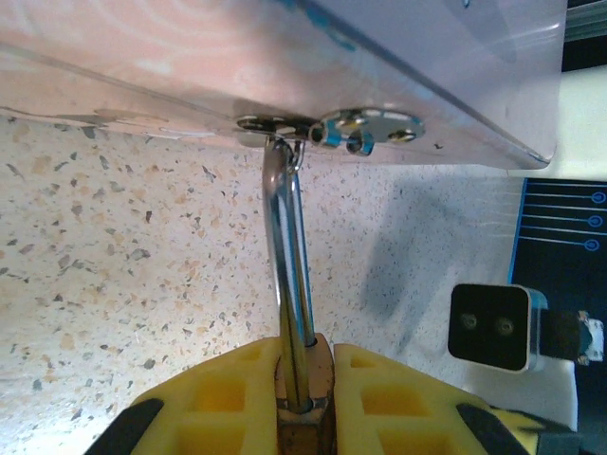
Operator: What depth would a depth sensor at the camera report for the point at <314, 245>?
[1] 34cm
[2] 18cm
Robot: [2]
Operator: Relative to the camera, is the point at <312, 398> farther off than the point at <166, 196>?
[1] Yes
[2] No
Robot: [2]
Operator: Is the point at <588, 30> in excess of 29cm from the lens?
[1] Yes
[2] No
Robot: [1]
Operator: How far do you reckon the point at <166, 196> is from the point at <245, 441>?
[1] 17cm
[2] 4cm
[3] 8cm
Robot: [3]
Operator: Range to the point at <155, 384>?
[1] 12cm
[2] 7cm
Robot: [1]
